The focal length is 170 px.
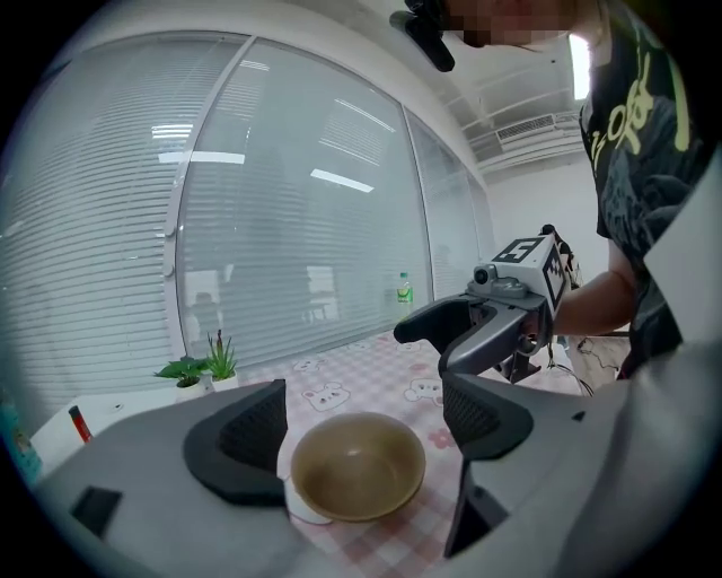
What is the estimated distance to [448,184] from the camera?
1224 mm

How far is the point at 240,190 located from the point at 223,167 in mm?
97

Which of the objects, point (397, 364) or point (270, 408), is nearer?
point (270, 408)

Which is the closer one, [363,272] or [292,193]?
[292,193]

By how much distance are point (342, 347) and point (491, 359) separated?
50.2 cm

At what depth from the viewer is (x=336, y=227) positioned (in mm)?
596

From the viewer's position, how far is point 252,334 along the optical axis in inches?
16.87

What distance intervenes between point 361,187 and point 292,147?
317mm

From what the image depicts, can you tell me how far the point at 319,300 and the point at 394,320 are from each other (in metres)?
0.369

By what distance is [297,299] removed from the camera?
1.686ft

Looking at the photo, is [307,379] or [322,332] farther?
[322,332]

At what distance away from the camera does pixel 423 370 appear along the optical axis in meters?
0.361

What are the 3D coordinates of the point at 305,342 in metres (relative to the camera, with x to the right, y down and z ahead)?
(-0.193, 0.165, 0.527)

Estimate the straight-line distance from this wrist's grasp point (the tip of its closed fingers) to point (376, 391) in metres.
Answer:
0.239

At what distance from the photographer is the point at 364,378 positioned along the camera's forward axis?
13.88 inches

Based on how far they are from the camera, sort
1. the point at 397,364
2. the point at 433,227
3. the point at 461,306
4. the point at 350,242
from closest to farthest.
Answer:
the point at 461,306 < the point at 397,364 < the point at 350,242 < the point at 433,227

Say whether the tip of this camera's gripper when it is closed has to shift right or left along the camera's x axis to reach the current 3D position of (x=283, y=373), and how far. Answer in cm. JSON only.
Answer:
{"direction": "left", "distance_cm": 21.3}

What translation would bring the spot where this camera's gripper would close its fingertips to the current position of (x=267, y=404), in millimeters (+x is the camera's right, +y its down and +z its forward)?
(-49, -5, -50)

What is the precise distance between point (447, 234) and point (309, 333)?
112.3 centimetres

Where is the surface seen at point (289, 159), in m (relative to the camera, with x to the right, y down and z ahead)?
(-0.261, -0.460, 0.477)

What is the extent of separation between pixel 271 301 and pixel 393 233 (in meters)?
0.599

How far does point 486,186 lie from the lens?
7.603ft

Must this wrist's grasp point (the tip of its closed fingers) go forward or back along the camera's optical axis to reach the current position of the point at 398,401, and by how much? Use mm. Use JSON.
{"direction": "forward", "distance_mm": 156}

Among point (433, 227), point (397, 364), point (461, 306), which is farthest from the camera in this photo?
point (433, 227)

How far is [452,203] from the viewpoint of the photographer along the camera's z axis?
1.241m

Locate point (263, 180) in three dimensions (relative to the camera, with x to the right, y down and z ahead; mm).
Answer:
(-317, -352, 433)

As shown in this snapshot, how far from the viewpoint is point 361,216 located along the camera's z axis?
0.665m
